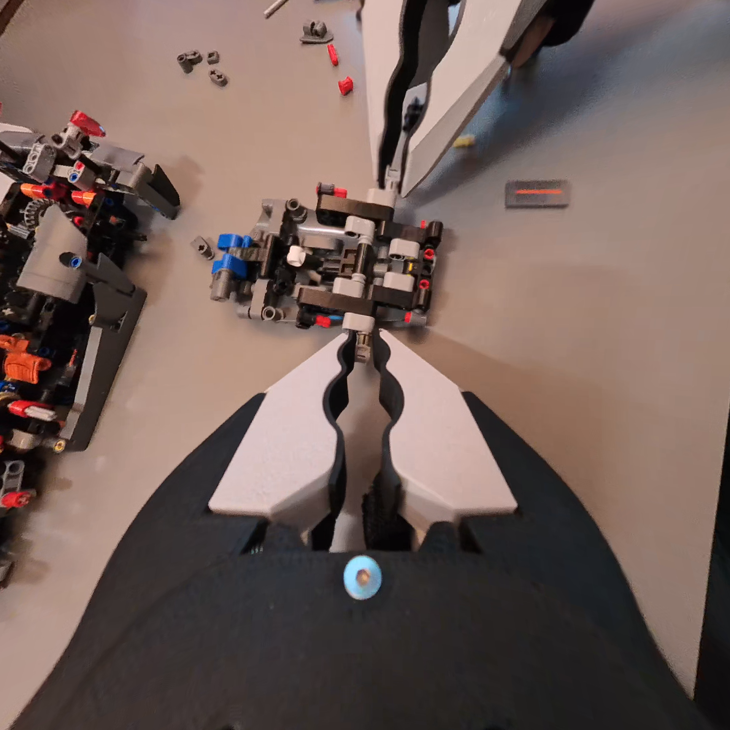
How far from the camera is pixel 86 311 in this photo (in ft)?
0.620

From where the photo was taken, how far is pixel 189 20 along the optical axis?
0.806 ft

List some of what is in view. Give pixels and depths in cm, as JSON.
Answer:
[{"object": "large multicoloured lego model", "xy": [59, 276], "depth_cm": 15.4}, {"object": "pale grey axle stub", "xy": [362, 347], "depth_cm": 14.8}, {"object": "small black-and-grey lego sub-assembly", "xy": [335, 261], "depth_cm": 16.4}]

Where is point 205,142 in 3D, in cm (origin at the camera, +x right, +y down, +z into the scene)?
(-11.3, -15.7, 21.6)

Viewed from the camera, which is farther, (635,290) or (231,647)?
(635,290)

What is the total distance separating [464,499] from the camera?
0.065 meters

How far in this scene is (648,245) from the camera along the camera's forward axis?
0.522ft

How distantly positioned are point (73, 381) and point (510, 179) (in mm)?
281

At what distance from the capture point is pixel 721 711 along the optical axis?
0.119 meters

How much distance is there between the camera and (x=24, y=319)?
6.57 inches

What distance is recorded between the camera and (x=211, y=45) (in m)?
0.236

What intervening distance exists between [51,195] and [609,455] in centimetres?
35.3

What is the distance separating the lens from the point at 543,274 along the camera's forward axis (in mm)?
164

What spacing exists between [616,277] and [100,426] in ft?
0.979

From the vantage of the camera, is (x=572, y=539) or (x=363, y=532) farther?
(x=363, y=532)

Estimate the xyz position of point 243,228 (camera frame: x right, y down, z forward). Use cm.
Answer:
(-7.8, -8.8, 19.7)

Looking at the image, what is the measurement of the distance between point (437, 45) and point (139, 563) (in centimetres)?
22.8

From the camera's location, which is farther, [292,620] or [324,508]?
[324,508]
